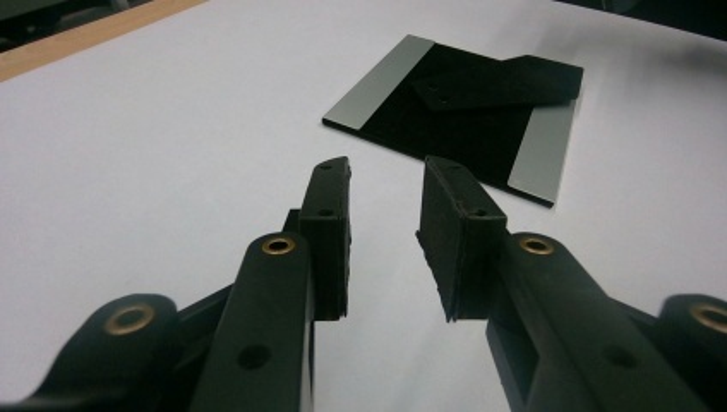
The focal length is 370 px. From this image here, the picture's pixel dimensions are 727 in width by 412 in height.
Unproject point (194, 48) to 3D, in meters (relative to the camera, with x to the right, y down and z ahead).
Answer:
(-0.150, -0.140, 0.328)

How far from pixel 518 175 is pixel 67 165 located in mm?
278

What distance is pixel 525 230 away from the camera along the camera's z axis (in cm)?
20.9

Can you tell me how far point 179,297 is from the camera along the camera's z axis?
170 millimetres

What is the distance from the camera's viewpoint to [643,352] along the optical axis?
53 mm

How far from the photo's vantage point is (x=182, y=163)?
23.0 centimetres

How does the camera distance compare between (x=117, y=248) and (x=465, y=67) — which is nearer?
(x=117, y=248)

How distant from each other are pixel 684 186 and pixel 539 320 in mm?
260

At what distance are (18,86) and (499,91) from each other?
1.198 feet

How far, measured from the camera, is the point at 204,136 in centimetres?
24.9

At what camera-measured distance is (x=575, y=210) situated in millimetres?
222

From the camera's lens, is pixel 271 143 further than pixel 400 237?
Yes

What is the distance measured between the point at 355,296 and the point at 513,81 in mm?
229

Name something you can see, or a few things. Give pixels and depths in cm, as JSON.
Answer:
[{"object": "plate", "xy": [386, 121], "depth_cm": 26.5}]

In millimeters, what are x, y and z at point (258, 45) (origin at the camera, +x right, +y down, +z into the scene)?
(-96, -146, 336)

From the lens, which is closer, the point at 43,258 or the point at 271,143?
the point at 43,258

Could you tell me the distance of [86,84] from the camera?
0.282 meters

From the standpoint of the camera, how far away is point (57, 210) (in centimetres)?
20.1
